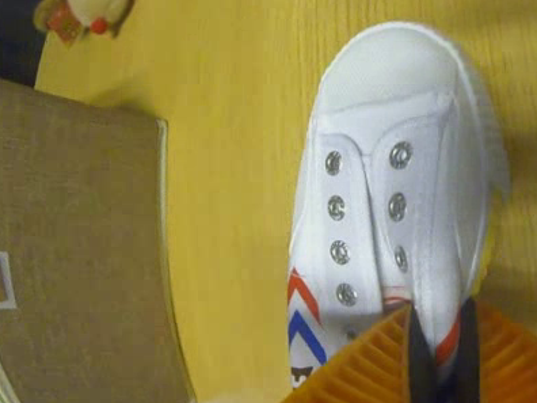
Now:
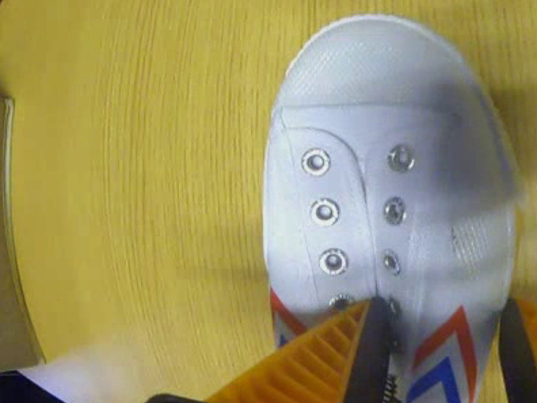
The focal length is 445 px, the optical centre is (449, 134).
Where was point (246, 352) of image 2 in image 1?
hidden
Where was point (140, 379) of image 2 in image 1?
out of view
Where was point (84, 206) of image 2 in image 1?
[285, 227]
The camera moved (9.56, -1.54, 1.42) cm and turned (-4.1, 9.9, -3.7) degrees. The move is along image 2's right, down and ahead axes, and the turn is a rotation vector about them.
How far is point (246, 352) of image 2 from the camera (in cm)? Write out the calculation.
Same point in image 1: hidden, so can't triangulate
Depth by eye ~ 18.3 cm
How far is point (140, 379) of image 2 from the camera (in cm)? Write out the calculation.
Same point in image 1: out of view, so can't triangulate
Depth by eye ~ 19.2 cm
